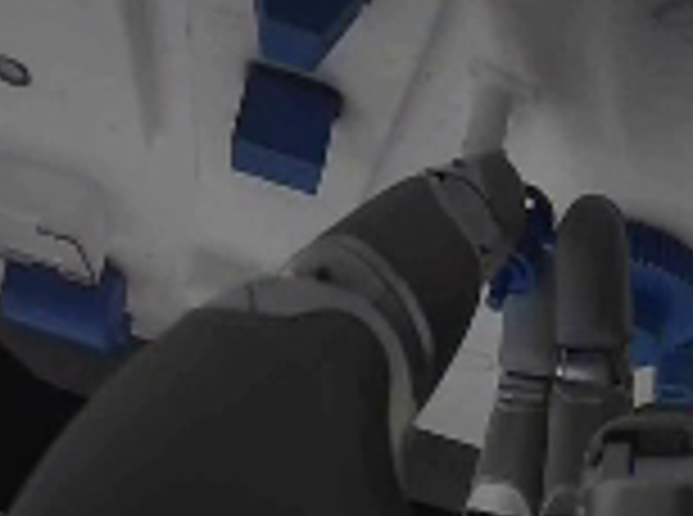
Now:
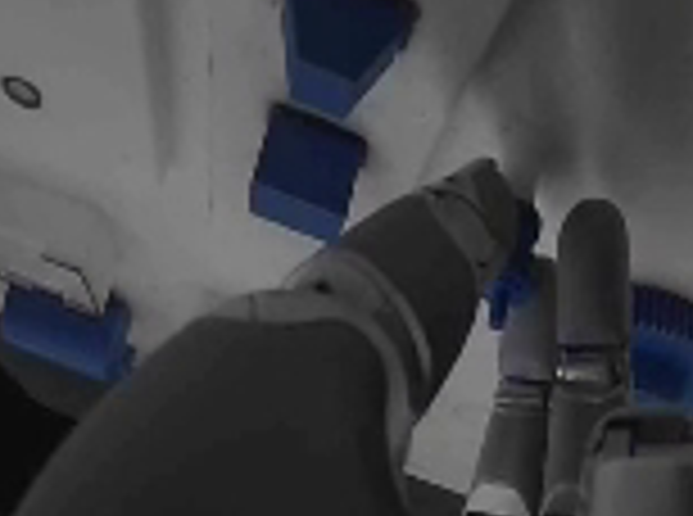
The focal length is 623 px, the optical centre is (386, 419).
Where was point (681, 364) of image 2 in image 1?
[663, 296]
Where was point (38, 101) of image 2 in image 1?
[27, 79]
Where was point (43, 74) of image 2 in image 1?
[29, 52]
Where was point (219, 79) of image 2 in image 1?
[198, 44]
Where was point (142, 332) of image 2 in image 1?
[139, 299]
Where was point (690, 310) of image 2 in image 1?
[666, 241]
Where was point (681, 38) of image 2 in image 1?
out of view
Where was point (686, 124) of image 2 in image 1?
[648, 57]
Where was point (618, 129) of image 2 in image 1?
[583, 66]
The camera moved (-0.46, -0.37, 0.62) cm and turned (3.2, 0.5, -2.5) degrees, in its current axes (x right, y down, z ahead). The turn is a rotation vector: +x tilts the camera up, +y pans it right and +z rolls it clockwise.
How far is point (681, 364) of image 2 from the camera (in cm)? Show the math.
Match in image 1: (663, 296)
Lens distortion: too large to triangulate
Estimated depth ≈ 17.1 cm
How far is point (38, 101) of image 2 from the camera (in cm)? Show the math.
Match in image 1: (27, 79)
Lens distortion: too large to triangulate
Estimated depth ≈ 14.6 cm
